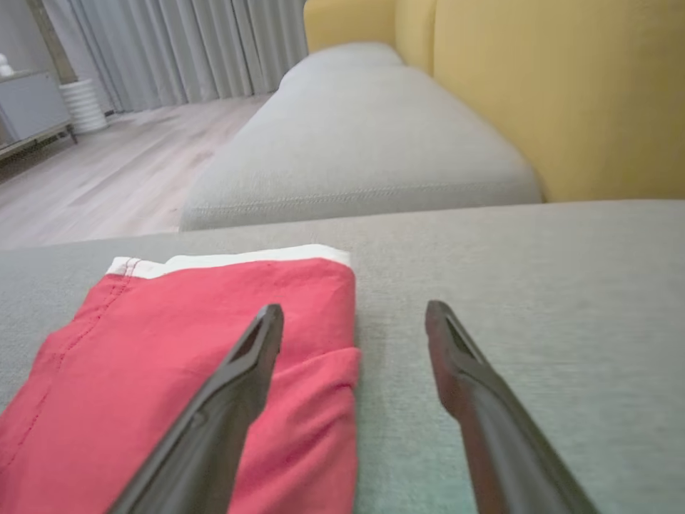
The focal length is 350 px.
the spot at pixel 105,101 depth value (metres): 3.39
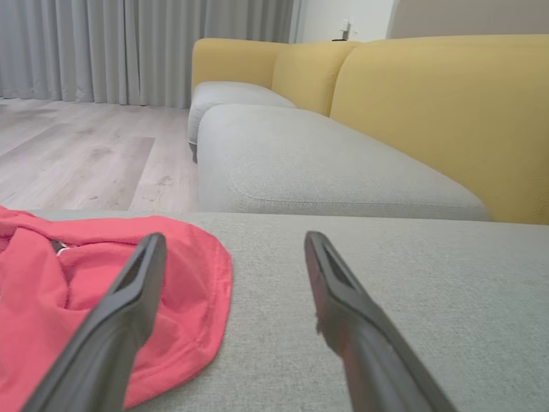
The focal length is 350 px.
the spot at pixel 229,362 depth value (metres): 0.22
